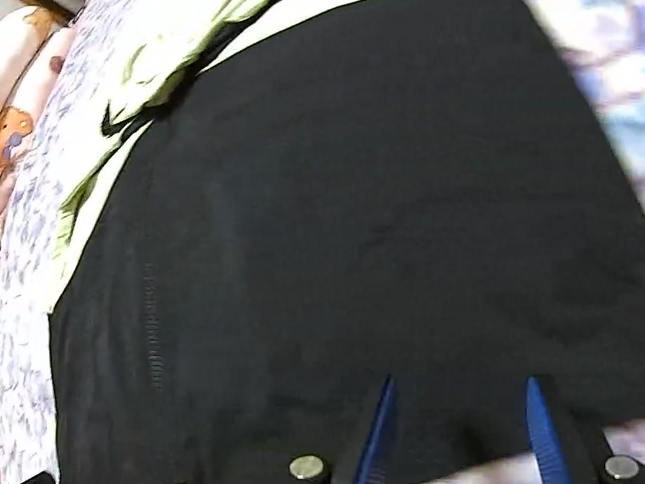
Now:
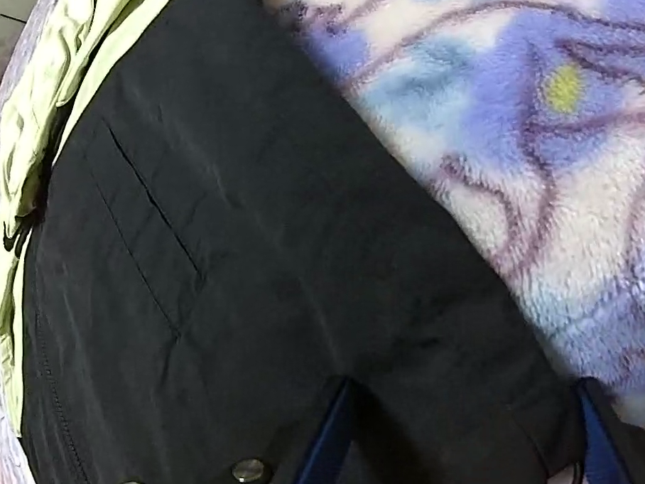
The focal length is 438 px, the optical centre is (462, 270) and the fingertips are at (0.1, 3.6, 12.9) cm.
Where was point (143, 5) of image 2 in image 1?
out of view
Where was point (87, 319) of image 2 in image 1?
[254, 210]
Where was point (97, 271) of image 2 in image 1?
[292, 166]
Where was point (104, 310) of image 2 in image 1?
[288, 204]
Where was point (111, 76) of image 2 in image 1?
[328, 14]
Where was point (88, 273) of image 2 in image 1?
[277, 166]
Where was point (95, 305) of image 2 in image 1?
[275, 197]
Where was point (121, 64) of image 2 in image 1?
[353, 10]
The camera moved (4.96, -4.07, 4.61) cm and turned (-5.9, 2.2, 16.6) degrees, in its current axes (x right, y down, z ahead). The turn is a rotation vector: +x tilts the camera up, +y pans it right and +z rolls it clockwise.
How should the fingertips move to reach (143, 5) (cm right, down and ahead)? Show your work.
In image 1: out of view, so can't triangulate
Depth by eye ≈ 16.6 cm
Right of the camera ≈ -18.5 cm
Down from the camera ≈ -15.4 cm
From the fingertips = (right, down, depth) - fingertips = (-18.5, -15.4, 16.6) - (0.1, 3.6, 12.9) = (-18.6, -19.0, 3.7) cm
Between the fingers? no
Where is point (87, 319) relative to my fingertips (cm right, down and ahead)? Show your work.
In image 1: (254, 210)
Lens distortion: too large to triangulate
Depth by eye ≈ 13.8 cm
Right of the camera ≈ -16.4 cm
Down from the camera ≈ 2.1 cm
From the fingertips = (right, down, depth) - fingertips = (-16.4, 2.1, 13.8) - (0.1, 3.6, 12.9) = (-16.5, -1.5, 0.9) cm
Between the fingers? no
